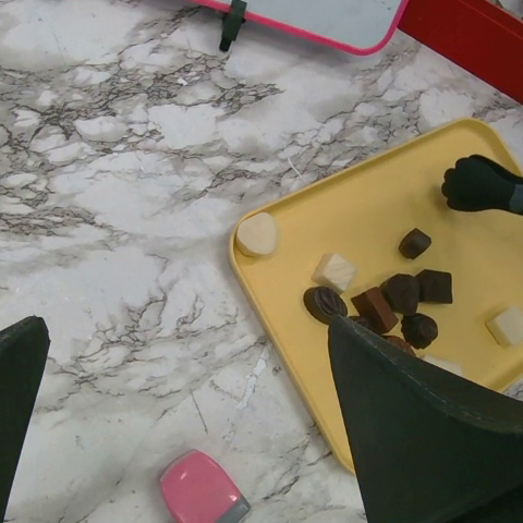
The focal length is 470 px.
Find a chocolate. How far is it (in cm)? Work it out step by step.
Pixel: (373, 307)
Endpoints: (364, 292), (387, 332)
Span in pixels = √((387 − 364)² + (332 − 292)²) = 46 px
Physical span ≈ 3.5 cm
Distance from the camera = focal length × physical span ÷ span in pixels = 470 × 3.5 ÷ 46 = 35.8 cm
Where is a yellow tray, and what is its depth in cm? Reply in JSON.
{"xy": [508, 256], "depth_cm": 42.9}
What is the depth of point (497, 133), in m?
0.472
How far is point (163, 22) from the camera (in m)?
0.412
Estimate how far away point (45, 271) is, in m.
0.333
